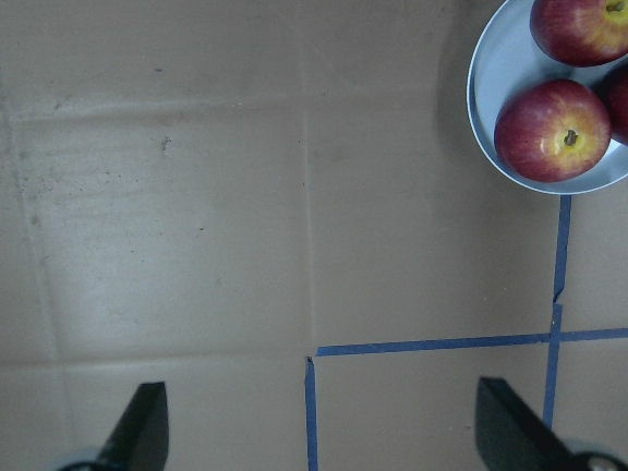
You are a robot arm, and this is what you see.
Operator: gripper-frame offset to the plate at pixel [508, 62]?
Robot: right 174 millimetres, up 153 millimetres, forward 278 millimetres
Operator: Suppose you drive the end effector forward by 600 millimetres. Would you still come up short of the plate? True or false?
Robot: false
